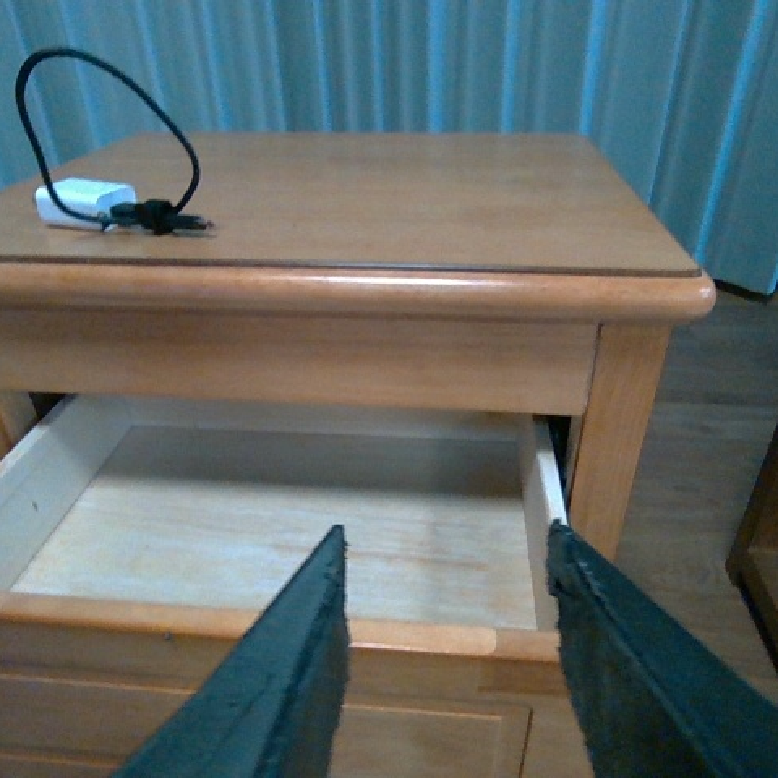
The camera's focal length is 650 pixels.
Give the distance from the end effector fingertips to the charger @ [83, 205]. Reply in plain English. The charger @ [83, 205] sits 0.377 metres from the gripper's fingertips.
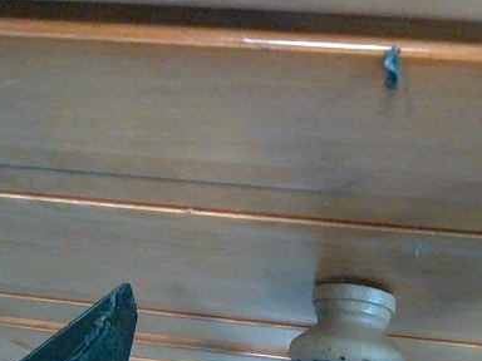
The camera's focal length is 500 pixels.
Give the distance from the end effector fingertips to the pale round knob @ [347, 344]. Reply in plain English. The pale round knob @ [347, 344] sits 0.010 metres from the gripper's fingertips.
